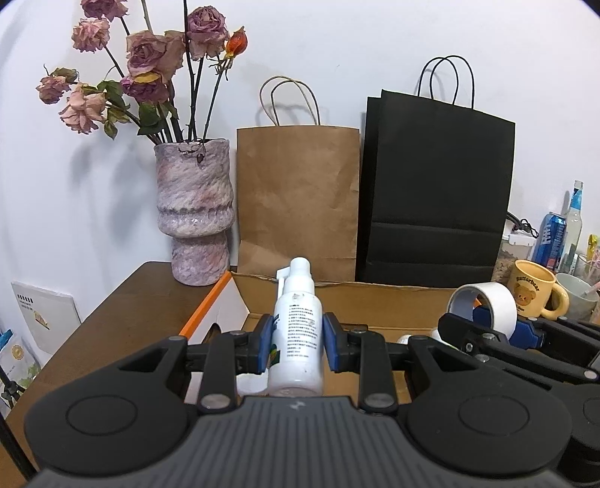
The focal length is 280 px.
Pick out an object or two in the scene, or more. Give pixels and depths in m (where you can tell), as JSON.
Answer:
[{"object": "white spray bottle", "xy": [298, 330], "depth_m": 0.133}, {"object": "open cardboard box", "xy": [375, 300], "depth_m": 0.352}, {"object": "brown table", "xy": [124, 308], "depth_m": 0.375}, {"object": "black paper bag", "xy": [437, 188], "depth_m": 0.382}, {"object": "brown paper bag", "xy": [298, 199], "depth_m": 0.443}, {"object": "tape roll", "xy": [488, 306]}]

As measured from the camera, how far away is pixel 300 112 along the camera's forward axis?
0.45 metres

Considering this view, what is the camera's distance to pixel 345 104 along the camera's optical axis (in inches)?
17.36

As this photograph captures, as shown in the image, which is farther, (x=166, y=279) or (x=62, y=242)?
(x=62, y=242)

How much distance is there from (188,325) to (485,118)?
49.9cm

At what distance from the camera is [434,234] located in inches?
16.01

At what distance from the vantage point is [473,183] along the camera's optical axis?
373 mm

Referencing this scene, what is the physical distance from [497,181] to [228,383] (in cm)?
48.0

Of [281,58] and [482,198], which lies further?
[281,58]

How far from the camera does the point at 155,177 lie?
19.71 inches

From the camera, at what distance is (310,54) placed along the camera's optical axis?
0.41 m

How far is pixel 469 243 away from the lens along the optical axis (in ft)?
1.34

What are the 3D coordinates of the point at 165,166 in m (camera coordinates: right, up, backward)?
(-0.197, 0.125, -0.369)

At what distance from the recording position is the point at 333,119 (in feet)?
1.49

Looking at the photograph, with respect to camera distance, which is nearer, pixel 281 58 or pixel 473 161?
pixel 473 161

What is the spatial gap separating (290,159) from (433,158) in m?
0.22

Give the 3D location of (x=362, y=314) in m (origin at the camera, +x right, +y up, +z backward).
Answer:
(0.086, -0.085, -0.362)

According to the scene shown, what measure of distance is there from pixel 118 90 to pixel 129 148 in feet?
0.53
